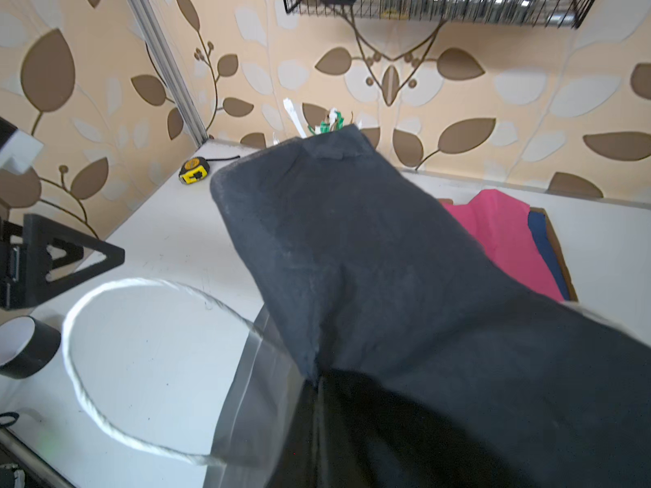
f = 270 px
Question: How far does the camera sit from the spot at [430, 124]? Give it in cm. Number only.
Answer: 59.7

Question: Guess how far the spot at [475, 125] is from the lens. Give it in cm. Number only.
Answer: 56.8

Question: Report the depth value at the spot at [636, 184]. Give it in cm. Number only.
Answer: 54.2

